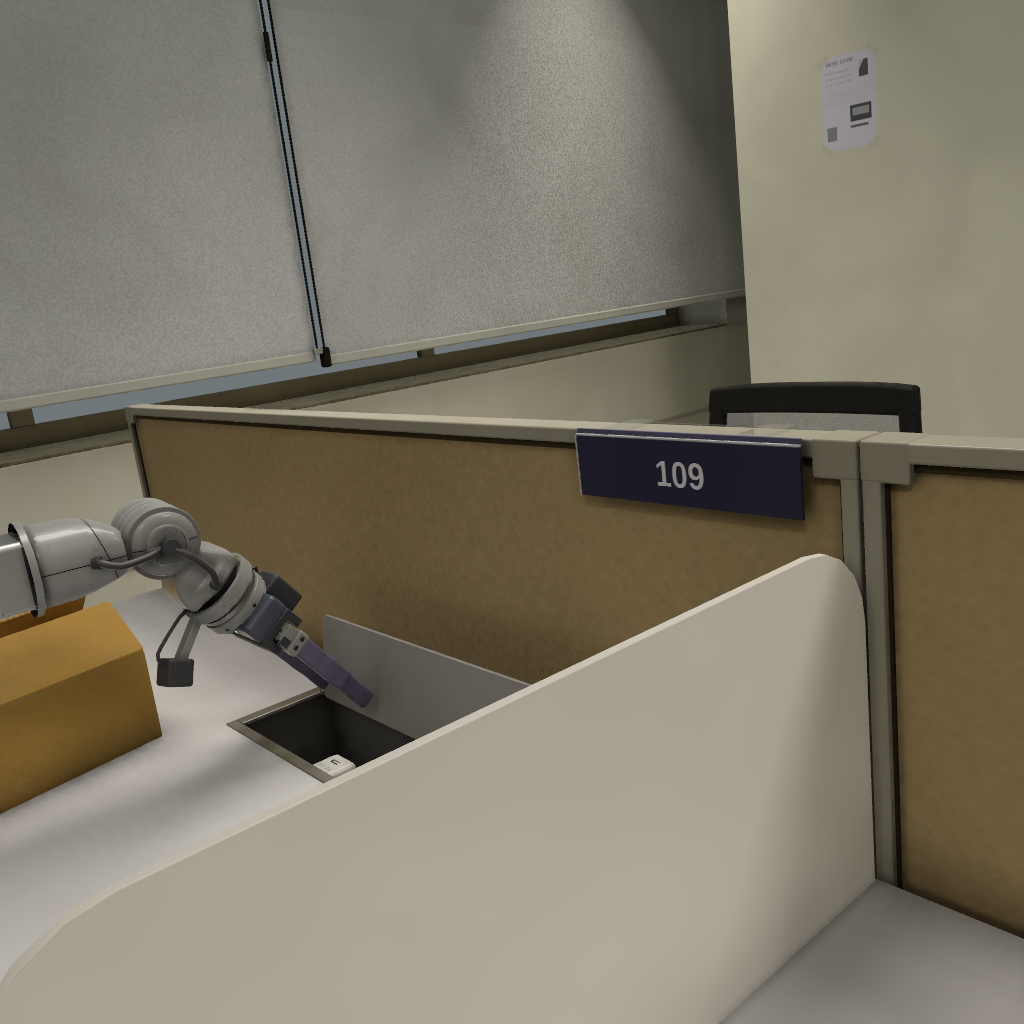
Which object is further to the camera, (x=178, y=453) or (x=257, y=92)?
(x=257, y=92)

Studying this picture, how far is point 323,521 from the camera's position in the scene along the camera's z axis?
1.092 metres

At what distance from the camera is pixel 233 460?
123.4 cm

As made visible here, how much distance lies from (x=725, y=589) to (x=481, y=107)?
2.286 m

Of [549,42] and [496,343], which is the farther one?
[496,343]

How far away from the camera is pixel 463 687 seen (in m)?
0.846

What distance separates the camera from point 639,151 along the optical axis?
10.019 ft

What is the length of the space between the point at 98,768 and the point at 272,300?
1571mm

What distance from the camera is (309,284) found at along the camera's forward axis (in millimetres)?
2718

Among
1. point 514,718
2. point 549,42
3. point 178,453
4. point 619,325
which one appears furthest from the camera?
point 619,325

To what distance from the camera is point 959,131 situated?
230.7 centimetres

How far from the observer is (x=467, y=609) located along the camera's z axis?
0.920 m

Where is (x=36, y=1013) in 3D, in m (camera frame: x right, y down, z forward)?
(-0.141, 0.148, 0.289)

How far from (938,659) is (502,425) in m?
0.383

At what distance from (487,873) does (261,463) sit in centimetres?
85.2

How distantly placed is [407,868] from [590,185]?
280.4 cm

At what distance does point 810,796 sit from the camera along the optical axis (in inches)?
22.17

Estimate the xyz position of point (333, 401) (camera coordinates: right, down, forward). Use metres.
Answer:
(-0.463, -0.286, 2.528)

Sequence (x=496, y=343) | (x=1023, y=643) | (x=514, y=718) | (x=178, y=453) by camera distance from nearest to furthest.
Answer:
1. (x=514, y=718)
2. (x=1023, y=643)
3. (x=178, y=453)
4. (x=496, y=343)

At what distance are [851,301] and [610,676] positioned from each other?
2.426m

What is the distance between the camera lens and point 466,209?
2.639 metres

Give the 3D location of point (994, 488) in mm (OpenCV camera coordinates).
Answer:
(257, -13, 519)

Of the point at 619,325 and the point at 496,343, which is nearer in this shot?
the point at 496,343
